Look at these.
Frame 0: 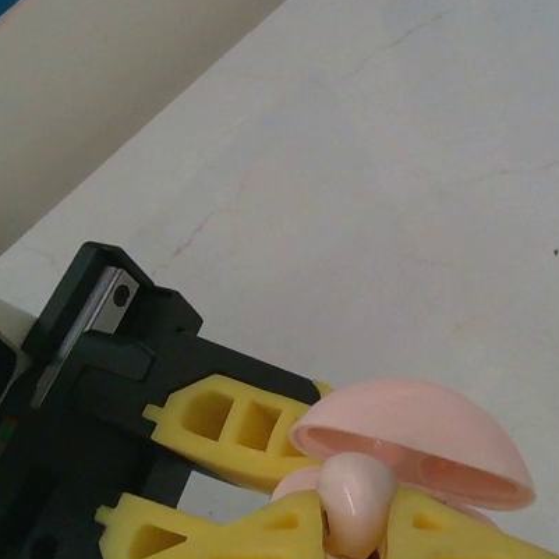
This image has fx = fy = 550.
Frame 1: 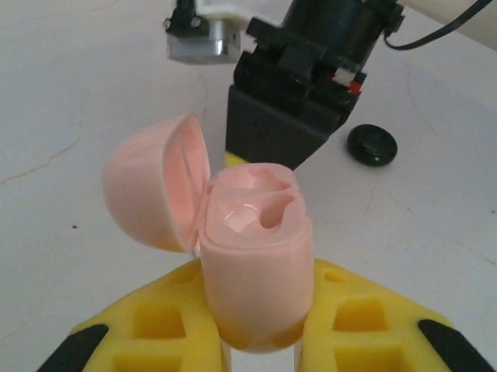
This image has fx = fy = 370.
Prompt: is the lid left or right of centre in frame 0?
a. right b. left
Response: a. right

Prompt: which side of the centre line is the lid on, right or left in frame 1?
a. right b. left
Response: b. left

